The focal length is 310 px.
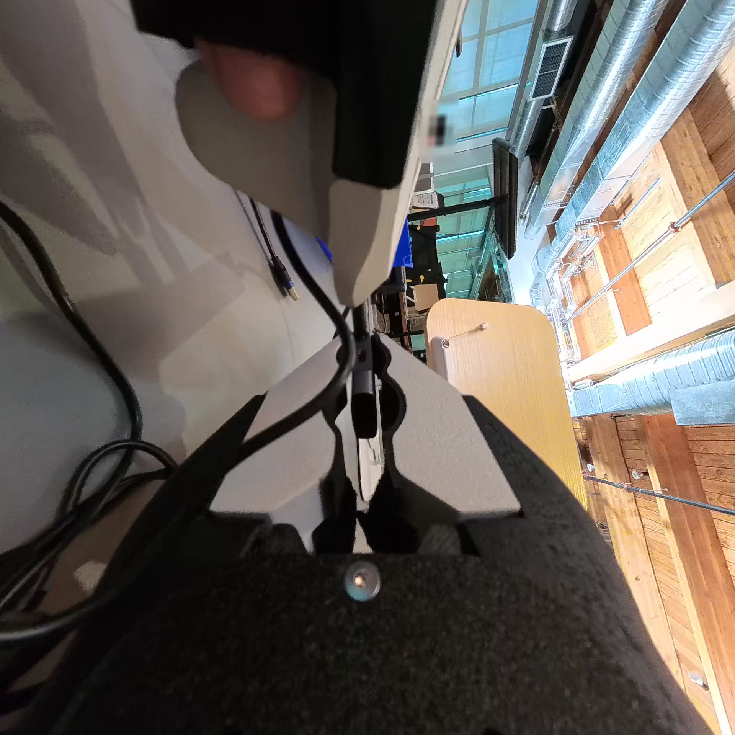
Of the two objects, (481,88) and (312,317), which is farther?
(481,88)

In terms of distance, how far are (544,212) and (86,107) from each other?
5819 mm

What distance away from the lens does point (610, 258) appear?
3.92 metres

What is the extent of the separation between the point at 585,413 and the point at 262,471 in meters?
4.55

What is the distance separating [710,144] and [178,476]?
449.0 cm

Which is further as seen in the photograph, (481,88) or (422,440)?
(481,88)

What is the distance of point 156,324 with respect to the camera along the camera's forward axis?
0.12m

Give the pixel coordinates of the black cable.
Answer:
(318, 286)

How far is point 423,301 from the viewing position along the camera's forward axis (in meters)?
2.88

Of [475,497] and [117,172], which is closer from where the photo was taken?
[475,497]

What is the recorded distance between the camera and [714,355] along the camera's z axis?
1.97 metres

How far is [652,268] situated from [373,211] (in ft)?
16.05

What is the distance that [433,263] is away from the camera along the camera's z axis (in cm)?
212.1

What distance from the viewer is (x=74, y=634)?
8.4cm

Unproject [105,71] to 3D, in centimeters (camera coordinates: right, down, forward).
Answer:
(-9.7, -11.0, 11.4)

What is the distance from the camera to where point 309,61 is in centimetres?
5.6

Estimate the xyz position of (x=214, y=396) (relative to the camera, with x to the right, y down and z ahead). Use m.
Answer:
(-0.075, 0.014, 0.152)

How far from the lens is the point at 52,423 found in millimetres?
85

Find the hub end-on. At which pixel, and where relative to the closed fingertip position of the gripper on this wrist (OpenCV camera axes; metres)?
(362, 401), offset (-0.001, 0.027, -0.050)
